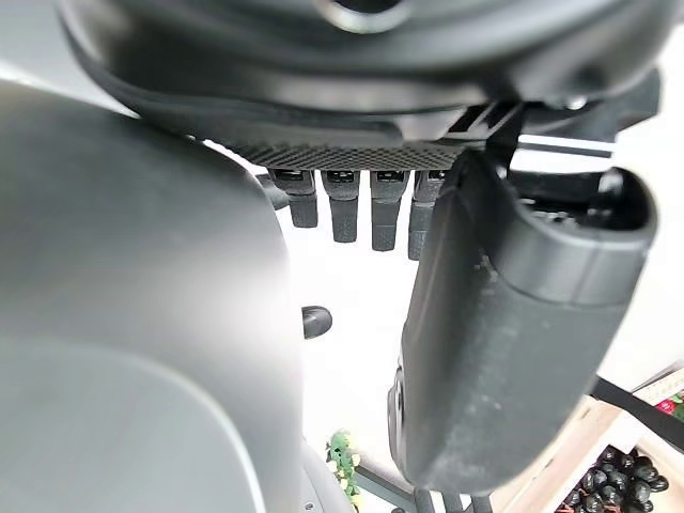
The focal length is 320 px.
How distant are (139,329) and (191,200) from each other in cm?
3.3

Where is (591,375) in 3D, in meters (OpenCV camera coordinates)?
(0.048, 0.022, 0.068)

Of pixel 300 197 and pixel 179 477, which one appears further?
pixel 300 197

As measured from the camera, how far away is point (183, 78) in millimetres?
55

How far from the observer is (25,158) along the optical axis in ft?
0.21

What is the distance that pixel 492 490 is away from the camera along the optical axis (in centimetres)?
9.2

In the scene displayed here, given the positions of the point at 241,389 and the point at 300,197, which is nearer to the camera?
the point at 241,389

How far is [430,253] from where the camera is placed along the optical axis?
0.245ft

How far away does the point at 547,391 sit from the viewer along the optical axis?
7.0cm

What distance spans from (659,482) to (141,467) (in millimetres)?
566

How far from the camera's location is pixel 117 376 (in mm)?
58

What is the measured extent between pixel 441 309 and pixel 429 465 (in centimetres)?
4.4

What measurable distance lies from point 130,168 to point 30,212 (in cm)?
2.1

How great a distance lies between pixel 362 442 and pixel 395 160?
0.84 metres

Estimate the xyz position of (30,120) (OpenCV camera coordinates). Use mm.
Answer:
(-69, -31, 68)

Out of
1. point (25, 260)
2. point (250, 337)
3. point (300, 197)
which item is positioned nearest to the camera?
point (25, 260)

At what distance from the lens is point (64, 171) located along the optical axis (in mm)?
66

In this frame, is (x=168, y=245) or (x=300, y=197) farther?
(x=300, y=197)

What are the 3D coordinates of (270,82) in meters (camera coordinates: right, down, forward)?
(-0.015, -0.031, 0.054)

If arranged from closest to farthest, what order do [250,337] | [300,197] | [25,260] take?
[25,260] < [250,337] < [300,197]

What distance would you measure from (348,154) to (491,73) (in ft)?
0.12

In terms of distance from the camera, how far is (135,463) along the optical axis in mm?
58

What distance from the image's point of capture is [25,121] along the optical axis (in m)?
0.07
